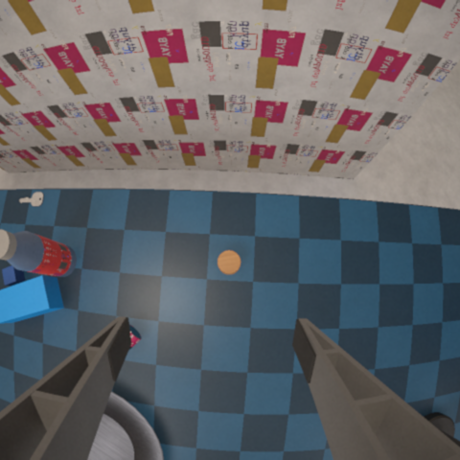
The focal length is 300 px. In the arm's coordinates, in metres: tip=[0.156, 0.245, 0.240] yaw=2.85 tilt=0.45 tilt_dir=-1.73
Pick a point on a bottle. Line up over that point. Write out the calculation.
Bottle: pixel (33, 253)
Going straight down, the gripper lands at: (224, 309)
Gap right in the image ~ -0.206 m
Gap up in the image ~ 0.052 m
Image right, in the arm's axes = (cos(yaw), sin(yaw)) = (cos(2.85), sin(2.85)) = (-0.958, 0.287)
Image up, in the arm's axes = (-sin(yaw), cos(yaw)) = (-0.287, -0.958)
Move = gap right * image right + gap up * image up = -0.206 * (-0.958, 0.287) + 0.052 * (-0.287, -0.958) = (0.182, -0.109) m
New position = tip + move = (0.156, 0.245) + (0.182, -0.109) = (0.338, 0.136) m
Distance to move = sqrt(0.182**2 + (-0.109)**2) = 0.212 m
Lined up before moving (within 0.02 m)? 0.212 >= 0.02, so no
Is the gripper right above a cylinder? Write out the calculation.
Cylinder: pixel (229, 262)
Going straight down, the gripper lands at: (224, 309)
Gap right in the image ~ 0.007 m
Gap up in the image ~ 0.057 m
Image right, in the arm's axes = (cos(yaw), sin(yaw)) = (cos(2.85), sin(2.85)) = (-0.958, 0.287)
Image up, in the arm's axes = (-sin(yaw), cos(yaw)) = (-0.287, -0.958)
Move = gap right * image right + gap up * image up = 0.007 * (-0.958, 0.287) + 0.057 * (-0.287, -0.958) = (-0.023, -0.053) m
New position = tip + move = (0.156, 0.245) + (-0.023, -0.053) = (0.133, 0.192) m
Distance to move = sqrt((-0.023)**2 + (-0.053)**2) = 0.058 m
Lined up (within 0.02 m)? 0.058 >= 0.02, so no
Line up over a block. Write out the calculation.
Block: pixel (27, 299)
Going straight down, the gripper lands at: (224, 309)
Gap right in the image ~ -0.257 m
Gap up in the image ~ -0.002 m
Image right, in the arm's axes = (cos(yaw), sin(yaw)) = (cos(2.85), sin(2.85)) = (-0.958, 0.287)
Image up, in the arm's axes = (-sin(yaw), cos(yaw)) = (-0.287, -0.958)
Move = gap right * image right + gap up * image up = -0.257 * (-0.958, 0.287) + (-0.002) * (-0.287, -0.958) = (0.247, -0.072) m
New position = tip + move = (0.156, 0.245) + (0.247, -0.072) = (0.403, 0.173) m
Distance to move = sqrt(0.247**2 + (-0.072)**2) = 0.257 m
Lined up before moving (within 0.02 m)? 0.257 >= 0.02, so no
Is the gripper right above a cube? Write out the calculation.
Cube: pixel (12, 276)
Going straight down, the gripper lands at: (224, 309)
Gap right in the image ~ -0.299 m
Gap up in the image ~ 0.027 m
Image right, in the arm's axes = (cos(yaw), sin(yaw)) = (cos(2.85), sin(2.85)) = (-0.958, 0.287)
Image up, in the arm's axes = (-sin(yaw), cos(yaw)) = (-0.287, -0.958)
Move = gap right * image right + gap up * image up = -0.299 * (-0.958, 0.287) + 0.027 * (-0.287, -0.958) = (0.279, -0.112) m
New position = tip + move = (0.156, 0.245) + (0.279, -0.112) = (0.435, 0.133) m
Distance to move = sqrt(0.279**2 + (-0.112)**2) = 0.301 m
Lined up (within 0.02 m)? 0.301 >= 0.02, so no
